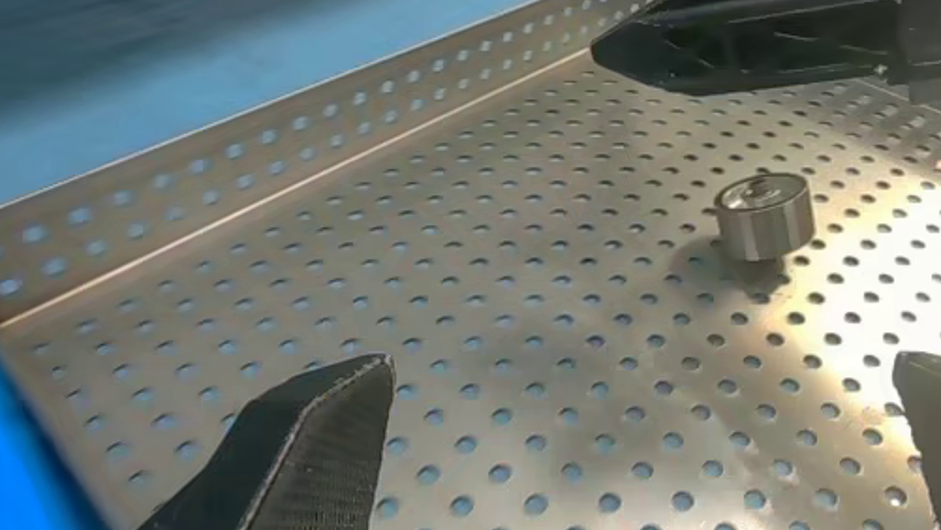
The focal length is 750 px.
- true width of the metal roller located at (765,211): 3.3 cm
